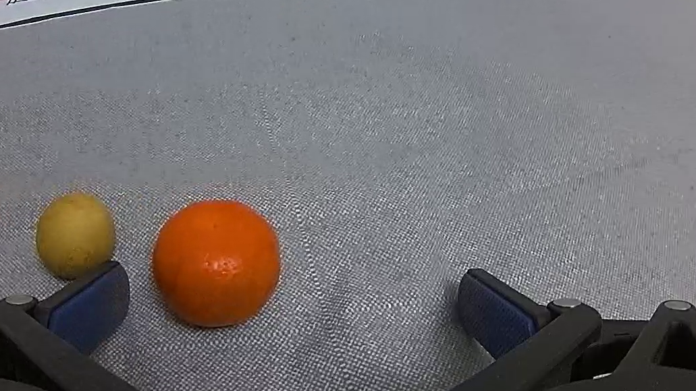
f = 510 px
* **the grey cloth at (624,146) depth estimate:** 20 cm
* **direct distance the yellow round fruit at (77,234)–the bare orange tangerine at (216,261):** 5 cm
* **the bare orange tangerine at (216,261)_width:** 3 cm
